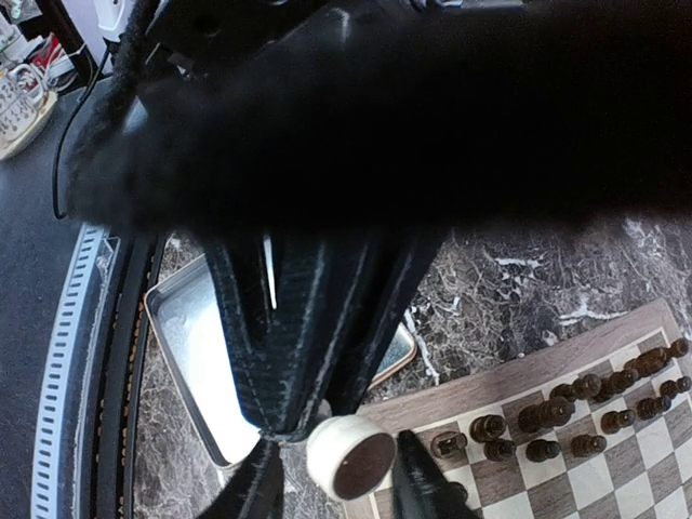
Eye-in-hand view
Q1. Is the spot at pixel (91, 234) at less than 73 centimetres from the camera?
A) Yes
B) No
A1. A)

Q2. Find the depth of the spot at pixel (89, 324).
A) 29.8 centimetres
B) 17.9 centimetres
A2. A)

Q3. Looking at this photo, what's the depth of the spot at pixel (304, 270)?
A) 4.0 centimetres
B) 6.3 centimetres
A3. B)

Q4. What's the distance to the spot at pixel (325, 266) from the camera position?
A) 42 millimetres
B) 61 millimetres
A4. B)

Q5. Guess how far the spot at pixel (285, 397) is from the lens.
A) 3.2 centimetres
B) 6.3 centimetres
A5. B)

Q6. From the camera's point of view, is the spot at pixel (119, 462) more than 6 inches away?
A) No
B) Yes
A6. B)

